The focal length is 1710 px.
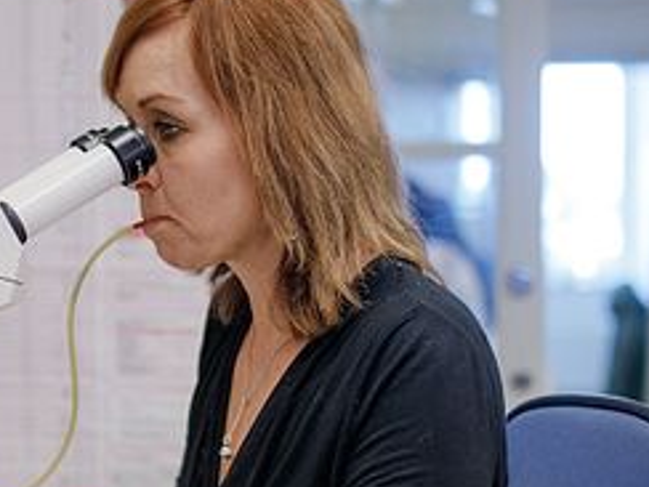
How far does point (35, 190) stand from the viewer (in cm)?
148

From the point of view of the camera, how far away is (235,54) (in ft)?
5.11

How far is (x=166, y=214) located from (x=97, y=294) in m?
0.85

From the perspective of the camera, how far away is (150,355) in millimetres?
2424

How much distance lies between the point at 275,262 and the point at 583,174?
334 inches

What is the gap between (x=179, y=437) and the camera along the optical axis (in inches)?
95.5

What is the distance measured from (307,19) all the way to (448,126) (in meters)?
2.08

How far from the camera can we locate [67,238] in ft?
7.96

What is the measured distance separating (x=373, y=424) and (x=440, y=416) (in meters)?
0.05

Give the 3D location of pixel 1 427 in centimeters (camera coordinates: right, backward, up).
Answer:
(-47, -244, -26)

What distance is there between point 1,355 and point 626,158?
7.77 meters

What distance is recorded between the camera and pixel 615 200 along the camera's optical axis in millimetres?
9941

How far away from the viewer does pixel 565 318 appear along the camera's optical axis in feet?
33.2

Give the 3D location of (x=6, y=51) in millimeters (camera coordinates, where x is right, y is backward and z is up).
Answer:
(-455, -2444, 277)

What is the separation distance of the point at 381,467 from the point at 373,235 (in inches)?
10.3

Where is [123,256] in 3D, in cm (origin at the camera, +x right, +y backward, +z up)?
(-28, -242, -2)

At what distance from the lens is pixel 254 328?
1742mm

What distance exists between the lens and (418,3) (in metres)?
4.04
